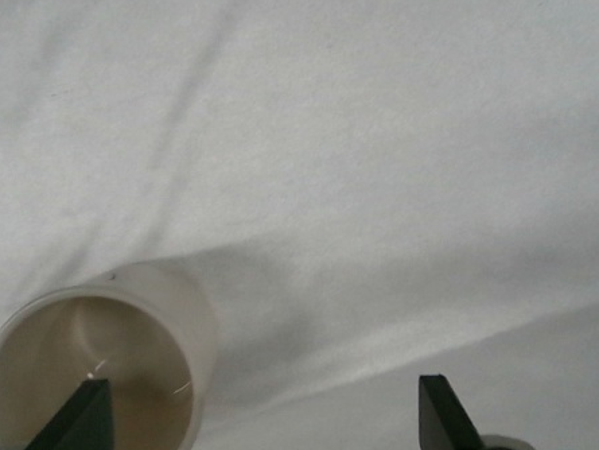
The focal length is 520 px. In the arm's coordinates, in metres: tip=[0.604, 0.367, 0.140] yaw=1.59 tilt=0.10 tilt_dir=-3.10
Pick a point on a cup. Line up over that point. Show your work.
Cup: at (135, 328)
Where the gripper would land: (282, 293)
Error right in the image ≈ -0.085 m
Error up in the image ≈ -0.019 m
Image right, in the arm's axes = (cos(yaw), sin(yaw)) = (cos(1.59), sin(1.59)) = (-0.019, 1.000)
Image up, in the arm's axes = (-sin(yaw), cos(yaw)) = (-1.000, -0.019)
Move = error right · image right + error up · image up = -0.085 · (-0.019, 1.000) + (-0.019) · (-1.000, -0.019) = (0.021, -0.085) m
Target = tip + move = (0.604, 0.367) + (0.021, -0.085) = (0.625, 0.282) m
Distance to move = √(0.021² + (-0.085)²) = 0.088 m
Lined up before the move (within 0.02 m)? 0.088 ≥ 0.02, so no
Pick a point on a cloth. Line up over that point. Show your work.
Cloth: at (413, 105)
Where the gripper would land: (282, 293)
Error right in the image ≈ 0.078 m
Error up in the image ≈ 0.108 m
Image right, in the arm's axes = (cos(yaw), sin(yaw)) = (cos(1.59), sin(1.59)) = (-0.019, 1.000)
Image up, in the arm's axes = (-sin(yaw), cos(yaw)) = (-1.000, -0.019)
Move = error right · image right + error up · image up = 0.078 · (-0.019, 1.000) + 0.108 · (-1.000, -0.019) = (-0.109, 0.076) m
Target = tip + move = (0.604, 0.367) + (-0.109, 0.076) = (0.495, 0.443) m
Distance to move = √((-0.109)² + 0.076²) = 0.133 m
Lined up before the move (within 0.02 m)? 0.133 ≥ 0.02, so no
